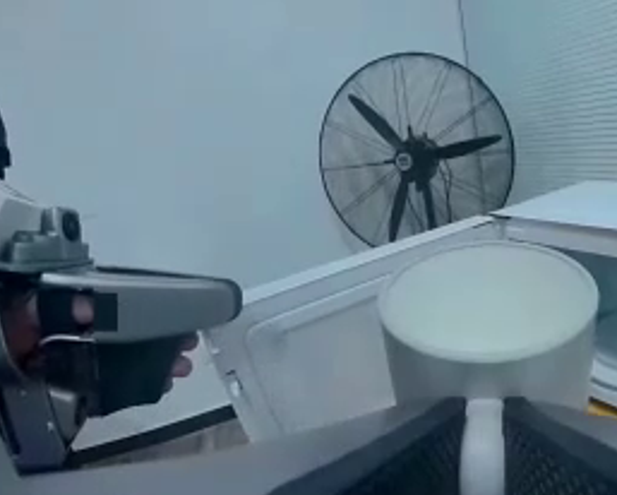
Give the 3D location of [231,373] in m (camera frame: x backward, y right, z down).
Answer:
(-0.352, -0.074, 0.113)

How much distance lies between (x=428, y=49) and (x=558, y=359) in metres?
1.793

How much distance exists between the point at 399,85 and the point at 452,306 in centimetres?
128.7

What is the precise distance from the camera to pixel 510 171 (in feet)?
3.535

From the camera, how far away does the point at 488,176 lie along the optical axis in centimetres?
121.1

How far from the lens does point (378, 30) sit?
1.531 meters

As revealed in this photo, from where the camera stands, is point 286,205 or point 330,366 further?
point 286,205

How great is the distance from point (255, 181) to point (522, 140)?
1.117 metres

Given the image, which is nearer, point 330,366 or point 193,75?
point 330,366

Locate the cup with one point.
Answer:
(488, 318)

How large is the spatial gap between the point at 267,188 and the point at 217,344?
1.357 meters

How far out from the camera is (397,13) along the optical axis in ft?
4.969

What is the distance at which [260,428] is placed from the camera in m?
0.367

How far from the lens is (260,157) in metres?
1.630

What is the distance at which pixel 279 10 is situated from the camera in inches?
59.39

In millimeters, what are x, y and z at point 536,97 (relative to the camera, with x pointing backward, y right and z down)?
(-1009, 738, -531)

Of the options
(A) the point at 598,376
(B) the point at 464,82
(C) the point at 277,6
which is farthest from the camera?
(C) the point at 277,6

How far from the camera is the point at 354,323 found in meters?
0.387
